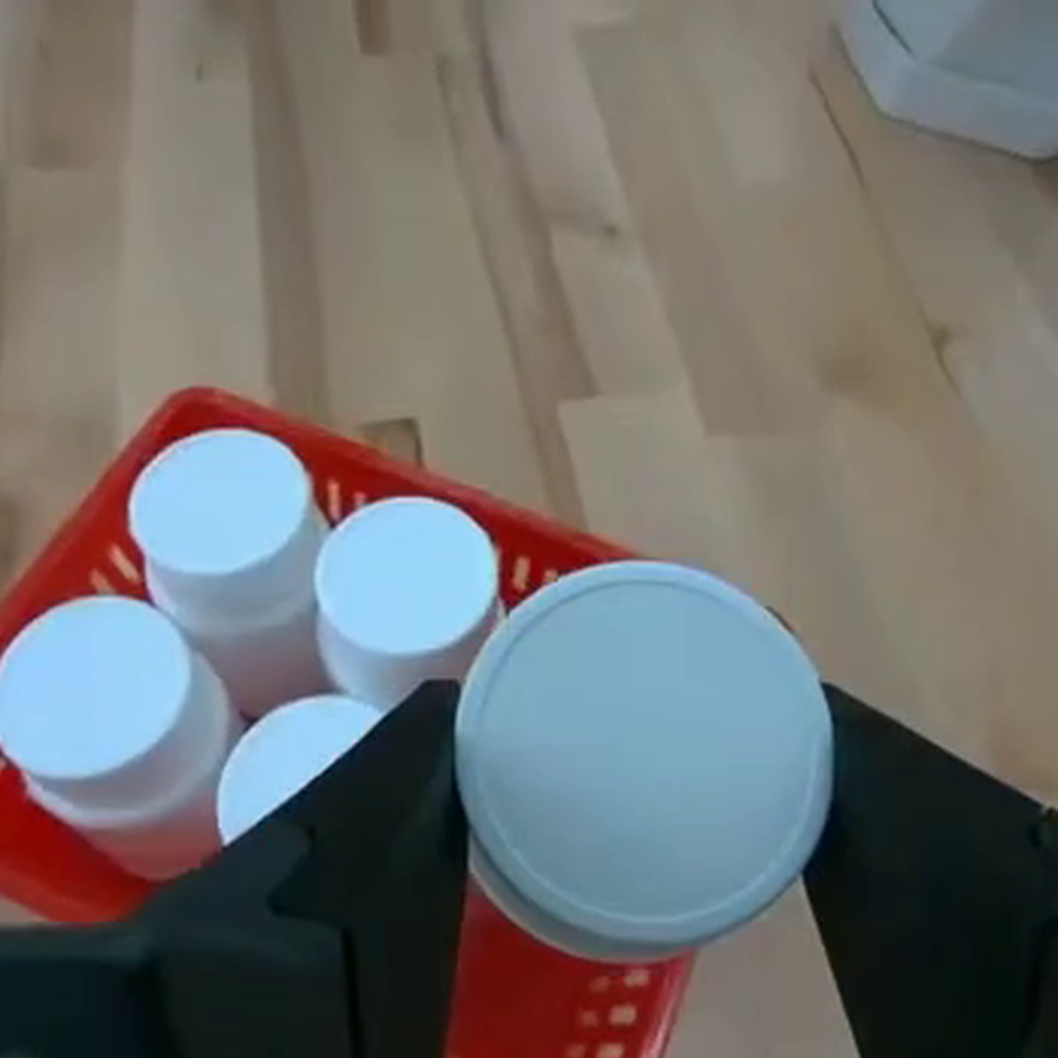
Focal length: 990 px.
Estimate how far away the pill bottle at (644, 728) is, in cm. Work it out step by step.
True size ≈ 3.7 cm
Edge pixels: (644, 562), (644, 959)
Size in the image = 959 - 562 = 397 px
Distance from the camera = focal length · true size / size in the image = 990 · 3.7 / 397 = 9.2 cm
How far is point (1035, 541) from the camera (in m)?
0.294
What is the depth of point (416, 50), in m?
0.395
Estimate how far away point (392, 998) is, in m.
0.072
